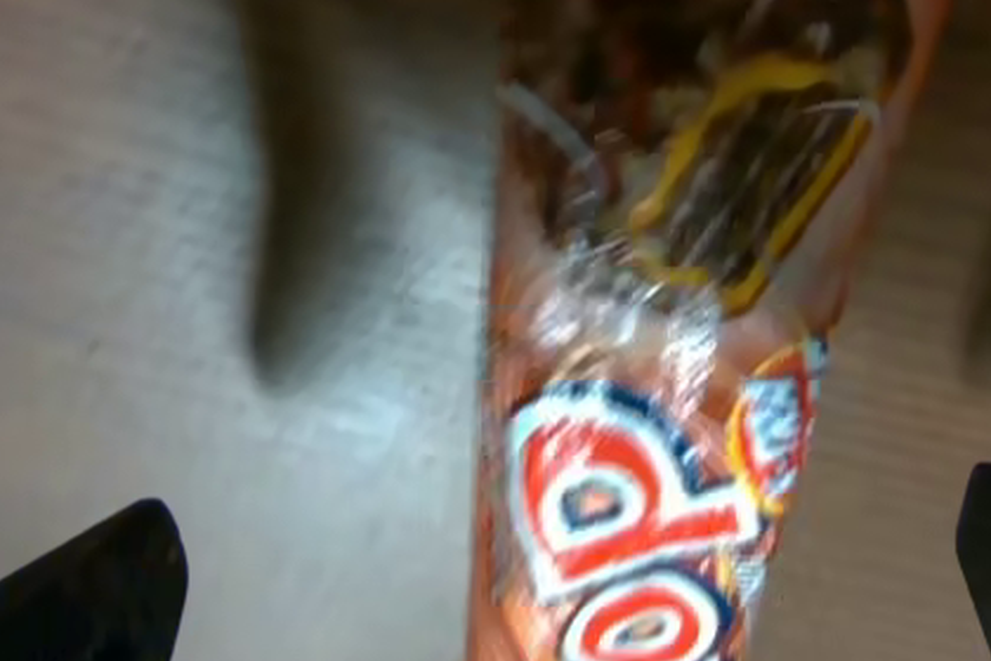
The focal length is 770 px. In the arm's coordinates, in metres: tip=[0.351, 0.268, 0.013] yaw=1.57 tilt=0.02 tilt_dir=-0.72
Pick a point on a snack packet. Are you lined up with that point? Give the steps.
Snack packet: at (654, 440)
Going straight down, the gripper lands at: (548, 554)
Gap right in the picture ≈ 0.010 m
Gap up in the picture ≈ 0.026 m
Picture right, in the arm's axes = (cos(yaw), sin(yaw)) = (cos(1.57), sin(1.57)) = (0.001, 1.000)
Picture up, in the arm's axes = (-sin(yaw), cos(yaw)) = (-1.000, 0.001)
Move = gap right * picture right + gap up * picture up = 0.010 * (0.001, 1.000) + 0.026 * (-1.000, 0.001) = (-0.026, 0.010) m
Target = tip + move = (0.351, 0.268) + (-0.026, 0.010) = (0.325, 0.278) m
Length of the move = sqrt((-0.026)^2 + 0.010^2) = 0.028 m
Lined up (within 0.02 m)? 0.028 >= 0.02, so no
